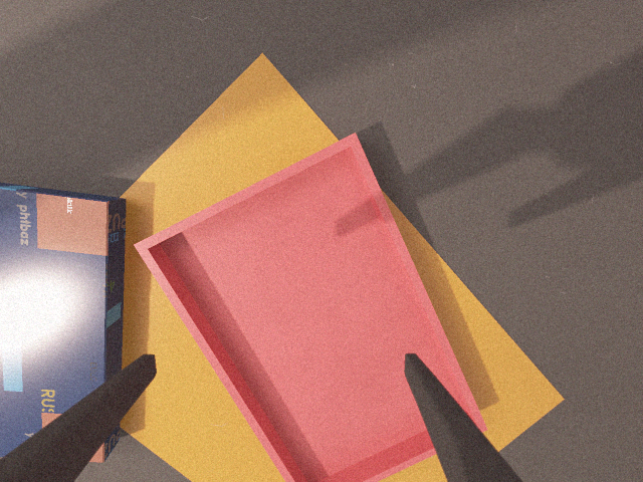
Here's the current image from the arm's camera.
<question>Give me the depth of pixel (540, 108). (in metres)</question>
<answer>0.222 m</answer>
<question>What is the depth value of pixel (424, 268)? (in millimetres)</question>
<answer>239 mm</answer>
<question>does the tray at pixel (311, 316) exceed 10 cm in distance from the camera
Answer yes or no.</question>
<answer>yes</answer>
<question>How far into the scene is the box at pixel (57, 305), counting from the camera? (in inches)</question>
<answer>8.0 in</answer>
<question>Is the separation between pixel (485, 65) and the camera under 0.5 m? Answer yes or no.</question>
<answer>yes</answer>
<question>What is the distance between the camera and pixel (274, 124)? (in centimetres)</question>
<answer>21.2 cm</answer>
